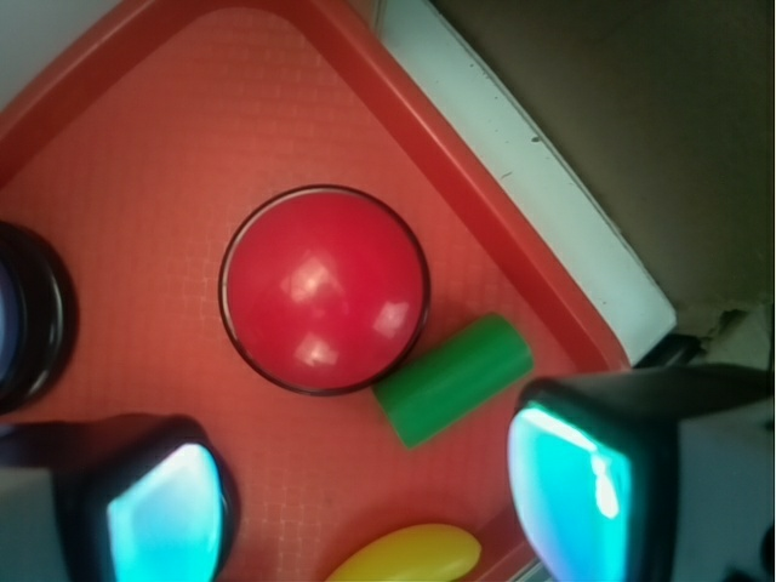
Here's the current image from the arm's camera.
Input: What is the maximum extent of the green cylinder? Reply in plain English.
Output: I'd guess 0.06 m.
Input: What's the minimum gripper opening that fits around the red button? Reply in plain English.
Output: About 0.08 m across.
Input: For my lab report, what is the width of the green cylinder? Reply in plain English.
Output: 0.03 m or so.
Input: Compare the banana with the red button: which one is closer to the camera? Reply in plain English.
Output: The red button, I think.
